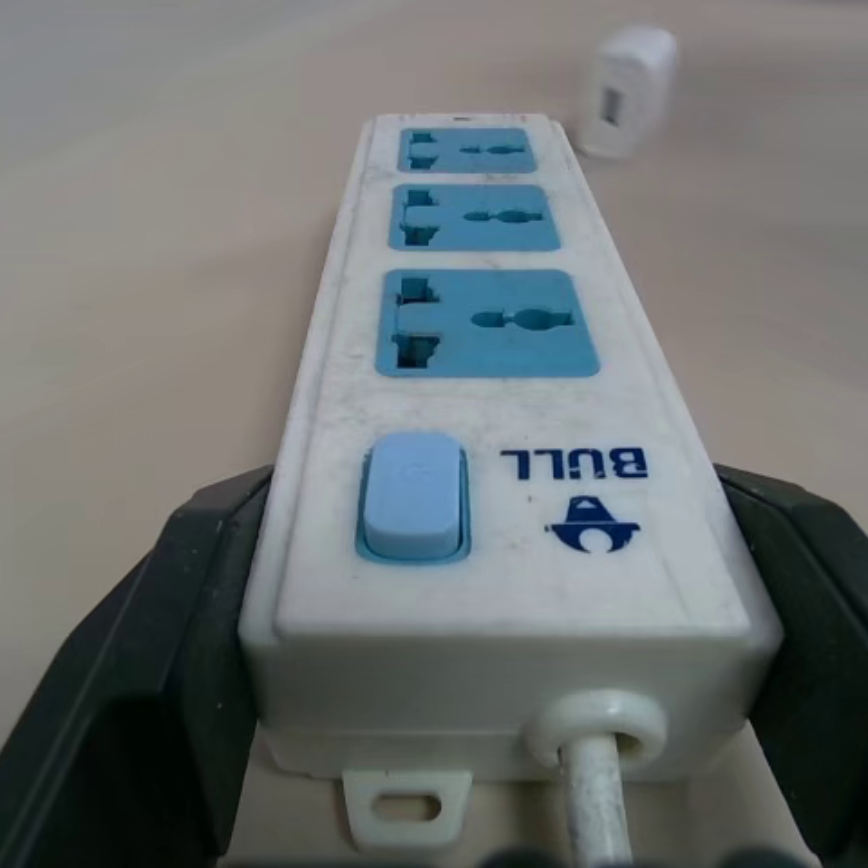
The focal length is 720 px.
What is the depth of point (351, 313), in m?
0.11
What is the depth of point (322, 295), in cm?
11.7
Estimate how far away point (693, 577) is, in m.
0.07
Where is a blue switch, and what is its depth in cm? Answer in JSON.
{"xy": [416, 494], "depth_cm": 7.9}
